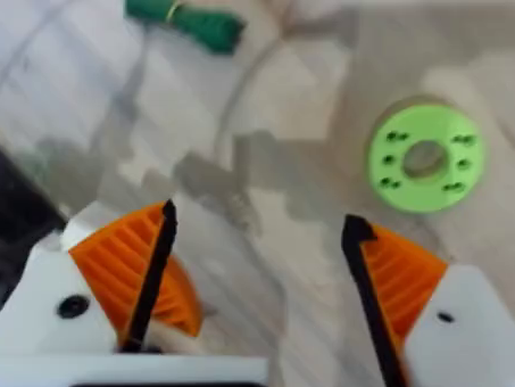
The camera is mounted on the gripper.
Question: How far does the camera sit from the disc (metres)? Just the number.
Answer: 0.350

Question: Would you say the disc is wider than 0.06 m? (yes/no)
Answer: yes

